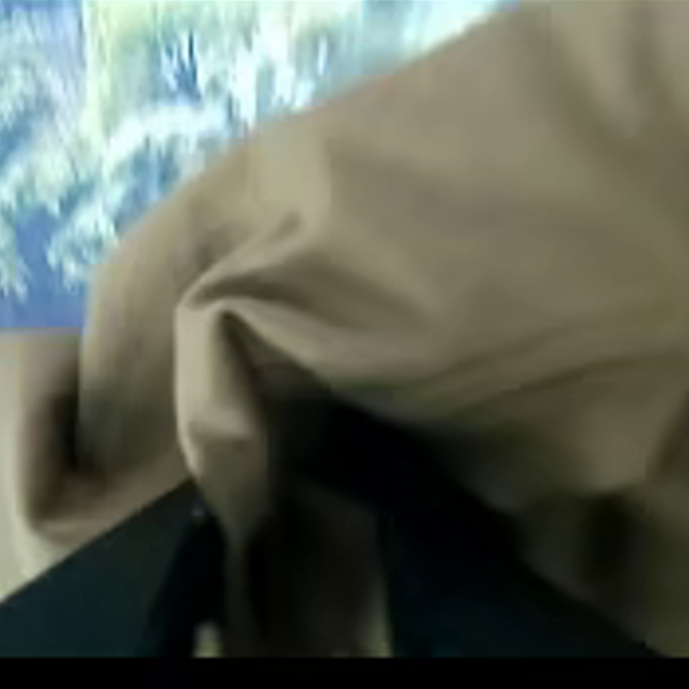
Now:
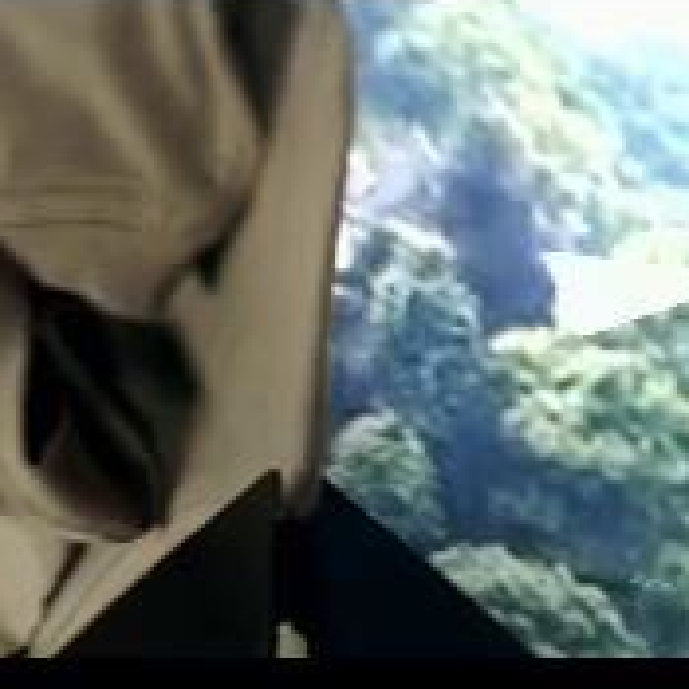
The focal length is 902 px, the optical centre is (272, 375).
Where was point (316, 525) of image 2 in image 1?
on the gripper
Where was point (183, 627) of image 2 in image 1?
on the gripper
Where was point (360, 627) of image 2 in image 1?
on the gripper
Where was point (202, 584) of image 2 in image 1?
on the gripper
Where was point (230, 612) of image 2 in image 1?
on the gripper
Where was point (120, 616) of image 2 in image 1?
on the gripper
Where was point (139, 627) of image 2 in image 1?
on the gripper
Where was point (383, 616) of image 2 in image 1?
on the gripper
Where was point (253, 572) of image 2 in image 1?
on the gripper
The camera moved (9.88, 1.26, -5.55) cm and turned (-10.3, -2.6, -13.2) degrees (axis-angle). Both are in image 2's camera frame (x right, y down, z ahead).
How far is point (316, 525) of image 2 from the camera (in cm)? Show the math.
Match in image 1: it moves with the camera, so can't triangulate
Depth ≈ 13.9 cm
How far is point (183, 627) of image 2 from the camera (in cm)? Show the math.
Match in image 1: it moves with the camera, so can't triangulate
Depth ≈ 10.5 cm
